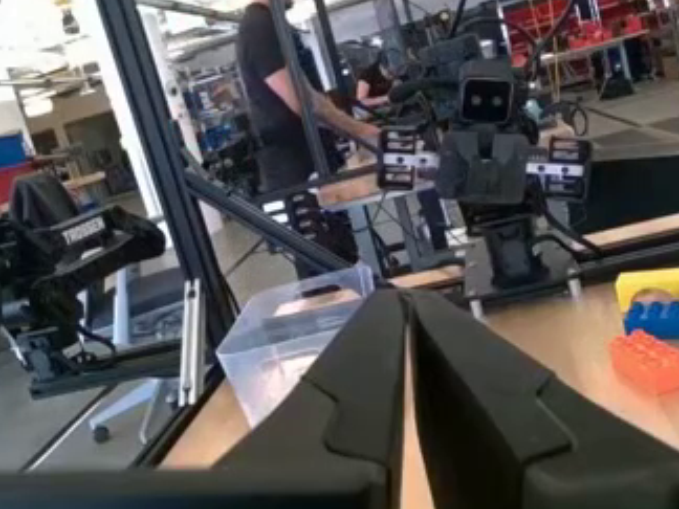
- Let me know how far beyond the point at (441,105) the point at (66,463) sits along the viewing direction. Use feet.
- About 6.6 ft.
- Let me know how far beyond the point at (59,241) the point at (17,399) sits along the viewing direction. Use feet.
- About 8.8 ft.
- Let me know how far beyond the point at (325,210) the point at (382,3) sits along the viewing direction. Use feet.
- About 10.1 ft.
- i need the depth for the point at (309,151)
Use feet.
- About 7.1 ft.
